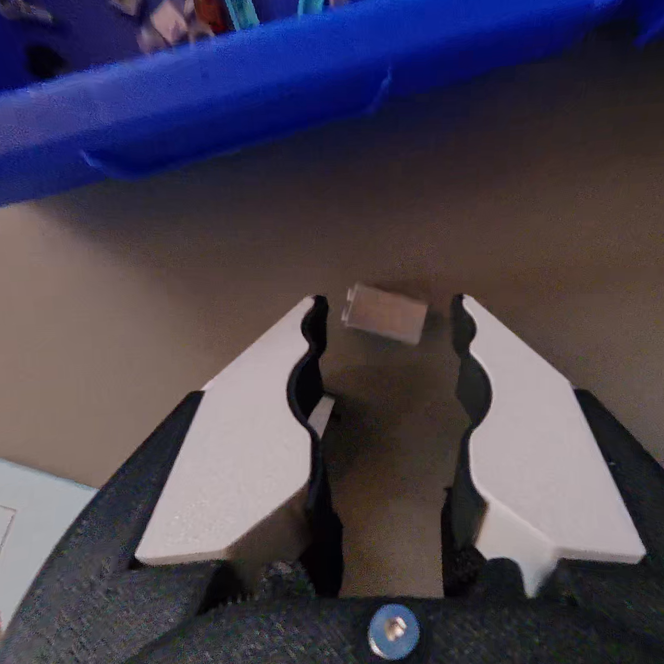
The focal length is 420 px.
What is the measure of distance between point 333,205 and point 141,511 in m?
0.122

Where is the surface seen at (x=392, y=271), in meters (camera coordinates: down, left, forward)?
(-0.024, -0.026, 0.166)

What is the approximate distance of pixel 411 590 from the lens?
0.188 meters

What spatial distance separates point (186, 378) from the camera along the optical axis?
173 millimetres

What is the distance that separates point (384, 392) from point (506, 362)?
0.269 feet

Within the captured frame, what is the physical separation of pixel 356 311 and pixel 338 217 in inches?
1.44

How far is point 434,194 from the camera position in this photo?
0.162 meters

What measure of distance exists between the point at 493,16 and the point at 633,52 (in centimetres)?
9.5

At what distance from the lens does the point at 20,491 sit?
0.178 metres

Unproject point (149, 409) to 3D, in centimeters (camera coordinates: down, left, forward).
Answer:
(3.1, 6.8, 17.4)

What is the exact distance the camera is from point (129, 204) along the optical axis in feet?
0.534

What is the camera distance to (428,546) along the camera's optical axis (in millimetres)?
185

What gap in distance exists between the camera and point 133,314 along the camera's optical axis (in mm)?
169

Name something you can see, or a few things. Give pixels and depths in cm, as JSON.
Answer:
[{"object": "bin", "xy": [238, 92], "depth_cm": 10.7}, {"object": "brick", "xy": [387, 321], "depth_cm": 16.0}, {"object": "counter", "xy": [597, 227], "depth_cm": 16.3}]

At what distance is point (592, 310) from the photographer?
0.168m
